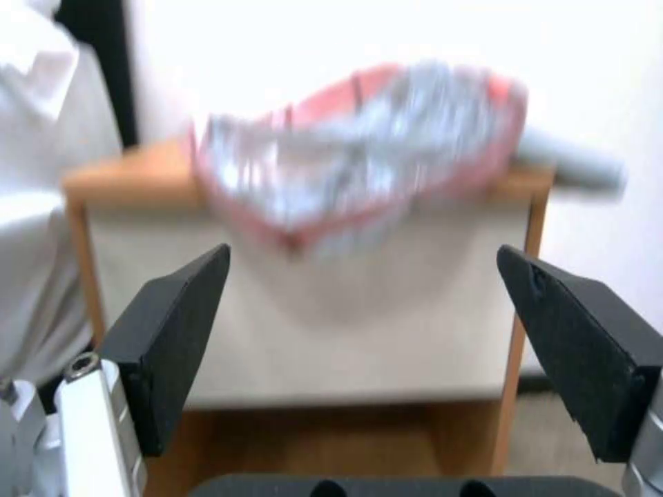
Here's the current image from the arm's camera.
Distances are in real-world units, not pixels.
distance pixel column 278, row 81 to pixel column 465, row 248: 39.2 centimetres
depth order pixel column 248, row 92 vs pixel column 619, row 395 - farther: pixel column 248, row 92
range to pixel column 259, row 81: 54.8 centimetres
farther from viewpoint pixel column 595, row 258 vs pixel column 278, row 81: pixel column 595, row 258
